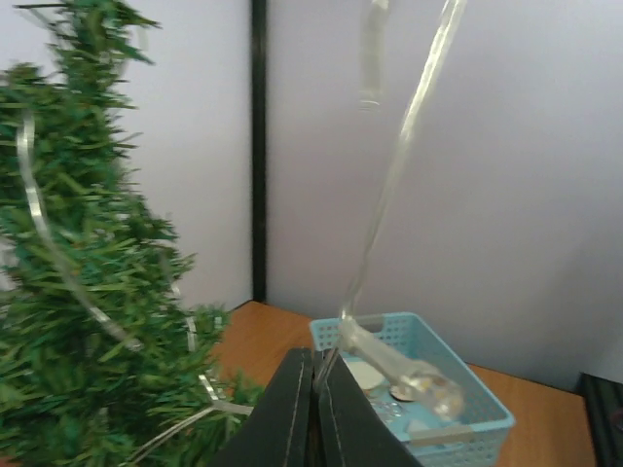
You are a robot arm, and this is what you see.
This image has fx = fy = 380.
The spot at pixel [181, 149] or the spot at pixel [264, 321]: which one is nearer the camera? Answer: spot at pixel [181, 149]
Please tell me the depth of the spot at pixel [444, 197] as seen from the camera. Give it in cm. Digits only. Answer: 74.8
Compare the depth of the spot at pixel [61, 354] and the spot at pixel [489, 413]; which is closer to the camera? Answer: spot at pixel [61, 354]
The spot at pixel [572, 41]: more than 100 cm from the lens or not? Answer: nope
